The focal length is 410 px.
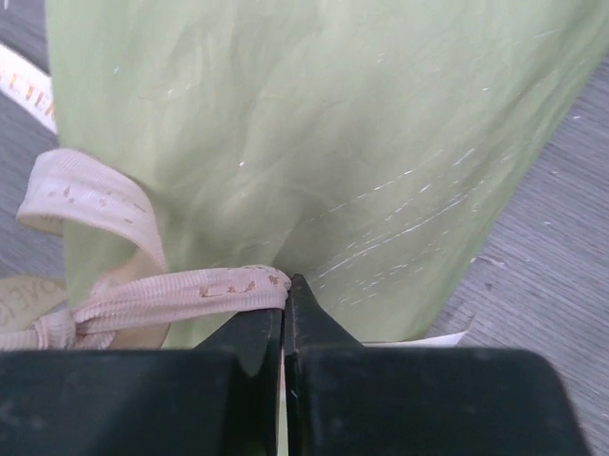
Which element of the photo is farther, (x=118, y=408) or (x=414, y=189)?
(x=414, y=189)

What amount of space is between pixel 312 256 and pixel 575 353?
139 mm

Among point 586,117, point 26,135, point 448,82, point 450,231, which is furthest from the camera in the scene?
point 26,135

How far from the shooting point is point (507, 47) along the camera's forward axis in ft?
0.433

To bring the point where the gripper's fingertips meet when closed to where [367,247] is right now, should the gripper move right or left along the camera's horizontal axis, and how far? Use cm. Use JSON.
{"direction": "right", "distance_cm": 3.1}

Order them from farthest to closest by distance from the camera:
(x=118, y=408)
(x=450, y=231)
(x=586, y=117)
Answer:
(x=586, y=117) > (x=450, y=231) > (x=118, y=408)

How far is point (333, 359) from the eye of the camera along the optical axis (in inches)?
1.33

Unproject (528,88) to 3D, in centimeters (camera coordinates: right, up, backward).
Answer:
(7.4, 4.6, -13.8)

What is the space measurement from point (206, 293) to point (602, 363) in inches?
7.56

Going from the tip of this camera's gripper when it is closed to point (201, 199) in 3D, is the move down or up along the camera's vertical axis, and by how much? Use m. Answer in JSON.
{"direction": "up", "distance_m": 0.030}

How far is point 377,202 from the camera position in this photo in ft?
0.487

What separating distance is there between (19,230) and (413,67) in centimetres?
22.8

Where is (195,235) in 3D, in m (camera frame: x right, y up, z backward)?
(-0.041, -0.003, -0.155)

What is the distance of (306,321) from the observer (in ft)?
0.312

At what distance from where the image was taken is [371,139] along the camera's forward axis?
5.58 inches

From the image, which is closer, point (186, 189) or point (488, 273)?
point (186, 189)

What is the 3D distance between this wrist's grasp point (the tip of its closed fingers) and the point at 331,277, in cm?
2.2

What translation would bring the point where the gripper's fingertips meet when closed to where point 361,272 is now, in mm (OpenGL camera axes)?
(30, 3, -10)

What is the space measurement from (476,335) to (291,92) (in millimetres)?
146

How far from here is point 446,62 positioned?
133 millimetres

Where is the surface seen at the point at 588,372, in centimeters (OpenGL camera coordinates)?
(13.4, -6.8, -19.6)

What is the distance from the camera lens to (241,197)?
0.486 ft

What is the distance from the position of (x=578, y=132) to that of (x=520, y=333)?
0.317 ft

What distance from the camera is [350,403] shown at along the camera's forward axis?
31 millimetres

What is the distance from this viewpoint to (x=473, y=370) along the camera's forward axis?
0.109ft

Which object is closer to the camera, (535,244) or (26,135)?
(535,244)
